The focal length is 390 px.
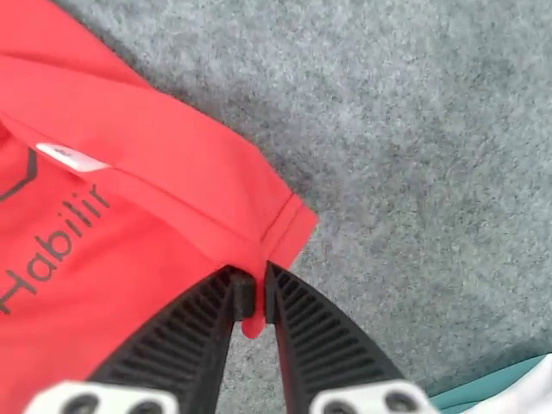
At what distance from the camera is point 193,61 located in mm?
176

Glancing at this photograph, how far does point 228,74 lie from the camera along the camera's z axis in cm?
17.9

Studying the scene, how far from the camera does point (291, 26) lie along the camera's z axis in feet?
0.585

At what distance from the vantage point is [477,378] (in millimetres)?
241

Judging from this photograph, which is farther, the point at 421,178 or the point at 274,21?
the point at 421,178

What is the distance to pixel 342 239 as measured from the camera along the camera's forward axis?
8.11 inches

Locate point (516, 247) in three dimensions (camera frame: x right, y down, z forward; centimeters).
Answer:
(13.2, 2.3, 22.2)

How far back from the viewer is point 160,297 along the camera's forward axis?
0.609ft

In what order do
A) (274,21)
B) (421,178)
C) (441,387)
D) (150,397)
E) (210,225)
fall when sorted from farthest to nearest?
(441,387)
(421,178)
(274,21)
(210,225)
(150,397)

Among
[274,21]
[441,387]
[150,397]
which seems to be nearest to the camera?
[150,397]

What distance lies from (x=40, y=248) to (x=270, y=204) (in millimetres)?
105

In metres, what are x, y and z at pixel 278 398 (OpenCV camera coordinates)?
(-0.004, 0.108, 0.222)

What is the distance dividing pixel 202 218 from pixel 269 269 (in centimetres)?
3.5

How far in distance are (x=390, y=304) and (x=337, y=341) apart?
13.8 cm

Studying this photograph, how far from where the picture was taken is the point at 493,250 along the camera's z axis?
8.67 inches

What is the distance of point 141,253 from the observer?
18.2cm

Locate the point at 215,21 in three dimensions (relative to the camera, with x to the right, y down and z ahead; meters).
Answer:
(-0.031, -0.082, 0.174)

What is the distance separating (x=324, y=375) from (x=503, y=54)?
0.609 feet

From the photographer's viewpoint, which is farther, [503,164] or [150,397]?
[503,164]

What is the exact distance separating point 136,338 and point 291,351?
0.117ft

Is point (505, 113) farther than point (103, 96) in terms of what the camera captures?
Yes

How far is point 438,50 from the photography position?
189mm

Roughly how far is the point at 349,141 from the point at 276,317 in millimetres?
111
